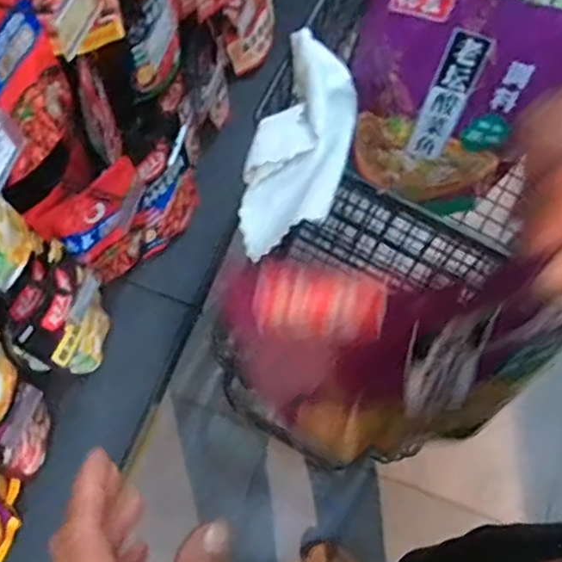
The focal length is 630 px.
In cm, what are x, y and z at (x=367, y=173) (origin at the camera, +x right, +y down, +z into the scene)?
(9.5, -12.0, 73.4)

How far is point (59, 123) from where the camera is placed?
0.838m

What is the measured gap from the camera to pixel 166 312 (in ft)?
4.223

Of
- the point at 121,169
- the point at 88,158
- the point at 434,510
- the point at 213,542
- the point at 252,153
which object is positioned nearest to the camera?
the point at 213,542

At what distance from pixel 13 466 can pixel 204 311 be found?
517mm

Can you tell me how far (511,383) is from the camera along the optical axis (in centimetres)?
36.2

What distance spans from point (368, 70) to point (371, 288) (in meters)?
0.436

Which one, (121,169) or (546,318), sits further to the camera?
(121,169)

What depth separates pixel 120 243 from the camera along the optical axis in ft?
3.524

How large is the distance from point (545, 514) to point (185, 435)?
2.494ft

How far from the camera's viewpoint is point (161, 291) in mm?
1277

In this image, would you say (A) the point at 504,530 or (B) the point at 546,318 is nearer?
(B) the point at 546,318

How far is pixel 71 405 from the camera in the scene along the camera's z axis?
111.2 centimetres

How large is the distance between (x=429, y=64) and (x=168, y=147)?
603mm

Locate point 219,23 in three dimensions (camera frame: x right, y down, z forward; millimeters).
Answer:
(-135, -541, 1369)

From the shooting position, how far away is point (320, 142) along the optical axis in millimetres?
567

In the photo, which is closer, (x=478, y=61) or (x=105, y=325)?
(x=478, y=61)

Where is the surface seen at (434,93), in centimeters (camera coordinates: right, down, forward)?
(14.3, -17.7, 63.1)

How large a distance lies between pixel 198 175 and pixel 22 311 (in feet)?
1.924

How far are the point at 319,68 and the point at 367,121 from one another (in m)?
0.109

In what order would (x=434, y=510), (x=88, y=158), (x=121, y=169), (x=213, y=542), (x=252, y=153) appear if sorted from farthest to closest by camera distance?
(x=434, y=510) → (x=88, y=158) → (x=121, y=169) → (x=252, y=153) → (x=213, y=542)

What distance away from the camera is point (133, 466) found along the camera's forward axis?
1209mm

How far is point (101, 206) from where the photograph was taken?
0.980 meters
